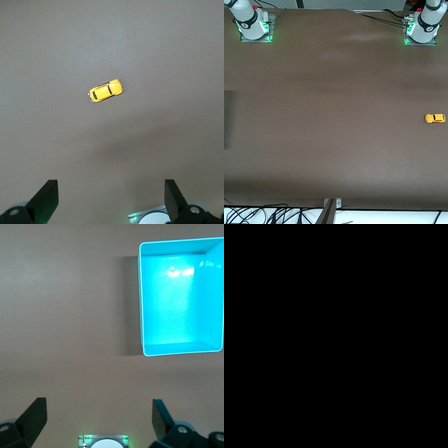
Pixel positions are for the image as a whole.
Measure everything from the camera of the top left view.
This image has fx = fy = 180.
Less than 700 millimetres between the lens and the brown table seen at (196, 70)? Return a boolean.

True

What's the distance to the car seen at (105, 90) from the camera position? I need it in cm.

55.8 centimetres.

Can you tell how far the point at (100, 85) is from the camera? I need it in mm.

Roughly 586 millimetres.

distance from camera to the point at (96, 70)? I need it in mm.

Close to 578 millimetres.

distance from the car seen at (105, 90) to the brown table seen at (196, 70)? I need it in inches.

Straight line: 11.7 inches.

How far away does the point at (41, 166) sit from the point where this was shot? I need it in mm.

About 654 millimetres.

